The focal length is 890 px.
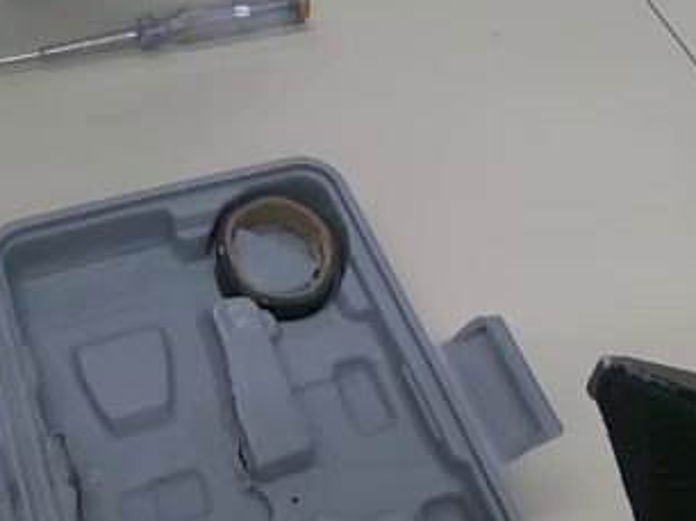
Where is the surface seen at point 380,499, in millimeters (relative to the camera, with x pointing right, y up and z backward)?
(9, -68, -251)

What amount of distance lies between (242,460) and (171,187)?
9.0 cm

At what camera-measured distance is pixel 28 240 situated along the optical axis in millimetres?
265

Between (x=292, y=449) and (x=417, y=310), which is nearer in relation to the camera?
(x=292, y=449)

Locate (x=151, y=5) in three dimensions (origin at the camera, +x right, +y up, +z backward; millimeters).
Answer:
(-82, 105, -363)

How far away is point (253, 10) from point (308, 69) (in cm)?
3.2

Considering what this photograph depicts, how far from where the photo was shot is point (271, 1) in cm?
35.9

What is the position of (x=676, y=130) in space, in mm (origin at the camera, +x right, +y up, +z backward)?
(133, 52, -384)

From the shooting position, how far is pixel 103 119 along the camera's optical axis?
32.2cm

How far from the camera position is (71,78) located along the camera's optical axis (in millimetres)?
331

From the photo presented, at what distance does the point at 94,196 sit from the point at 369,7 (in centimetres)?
15.7

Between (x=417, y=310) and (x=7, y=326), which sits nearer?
(x=7, y=326)

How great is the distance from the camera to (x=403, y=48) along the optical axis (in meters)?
0.38

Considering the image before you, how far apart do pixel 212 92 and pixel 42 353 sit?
13.2cm

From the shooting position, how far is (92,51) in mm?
341

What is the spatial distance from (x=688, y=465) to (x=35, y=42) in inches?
12.33

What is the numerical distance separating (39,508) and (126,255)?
90 millimetres

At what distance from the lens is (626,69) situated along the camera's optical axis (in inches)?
15.72

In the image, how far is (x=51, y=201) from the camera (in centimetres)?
29.6

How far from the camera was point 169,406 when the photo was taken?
25.4cm
